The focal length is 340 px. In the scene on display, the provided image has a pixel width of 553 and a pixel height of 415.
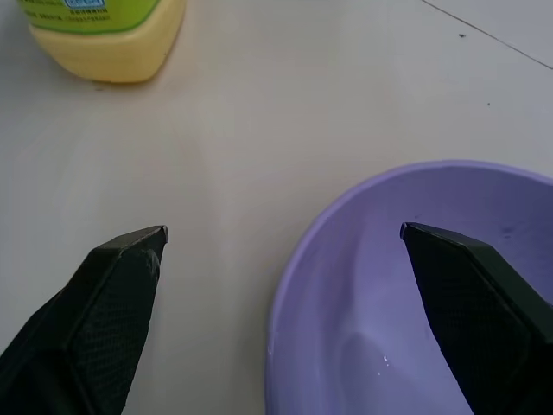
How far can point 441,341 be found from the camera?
0.080 m

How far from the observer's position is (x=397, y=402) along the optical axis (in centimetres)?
11.7

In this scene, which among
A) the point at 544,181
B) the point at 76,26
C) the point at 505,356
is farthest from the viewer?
the point at 76,26

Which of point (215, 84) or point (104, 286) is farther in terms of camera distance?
point (215, 84)

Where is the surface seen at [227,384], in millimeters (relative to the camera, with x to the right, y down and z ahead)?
(-15, 61, 116)

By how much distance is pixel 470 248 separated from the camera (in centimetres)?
7.2

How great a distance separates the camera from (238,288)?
13.4 cm

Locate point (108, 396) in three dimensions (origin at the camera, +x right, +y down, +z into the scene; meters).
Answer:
(-0.031, 0.036, 0.064)

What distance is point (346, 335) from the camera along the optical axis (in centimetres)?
12.1

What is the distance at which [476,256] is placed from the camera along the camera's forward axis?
0.070 metres

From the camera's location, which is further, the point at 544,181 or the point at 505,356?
the point at 544,181

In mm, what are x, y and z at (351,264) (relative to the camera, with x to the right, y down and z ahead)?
(26, 19, 114)

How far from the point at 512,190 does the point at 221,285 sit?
0.360 feet

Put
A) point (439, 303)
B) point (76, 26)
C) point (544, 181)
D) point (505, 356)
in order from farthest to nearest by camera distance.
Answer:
point (76, 26)
point (544, 181)
point (439, 303)
point (505, 356)

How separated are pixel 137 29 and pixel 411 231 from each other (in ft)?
0.485

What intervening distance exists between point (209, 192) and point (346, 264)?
7.4 centimetres

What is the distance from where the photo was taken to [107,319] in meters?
0.065

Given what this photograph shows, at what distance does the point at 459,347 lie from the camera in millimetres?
73

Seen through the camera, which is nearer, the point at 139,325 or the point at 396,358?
the point at 139,325

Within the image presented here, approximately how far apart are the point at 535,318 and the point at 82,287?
8.1 centimetres

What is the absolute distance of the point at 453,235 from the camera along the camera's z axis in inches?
3.30

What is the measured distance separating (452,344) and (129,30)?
0.567 ft
